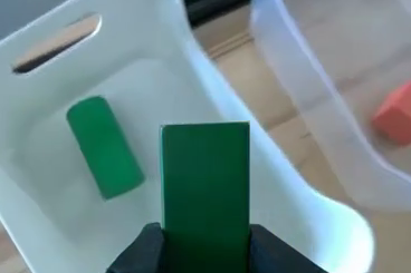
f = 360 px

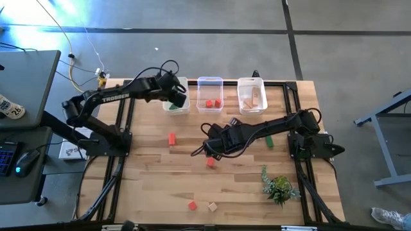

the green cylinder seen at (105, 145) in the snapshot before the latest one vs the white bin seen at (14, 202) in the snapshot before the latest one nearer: the white bin
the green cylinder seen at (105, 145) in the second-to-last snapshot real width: 3 cm
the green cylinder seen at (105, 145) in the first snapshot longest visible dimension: 7 cm
